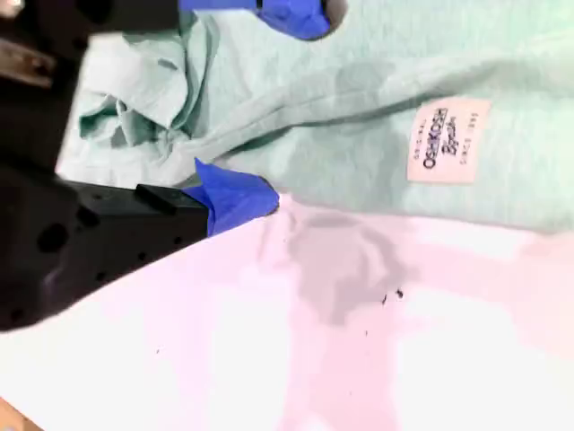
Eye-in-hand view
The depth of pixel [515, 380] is 11.2 centimetres.
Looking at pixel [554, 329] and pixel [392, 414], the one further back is pixel [392, 414].
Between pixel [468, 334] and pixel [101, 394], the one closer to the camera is pixel [468, 334].
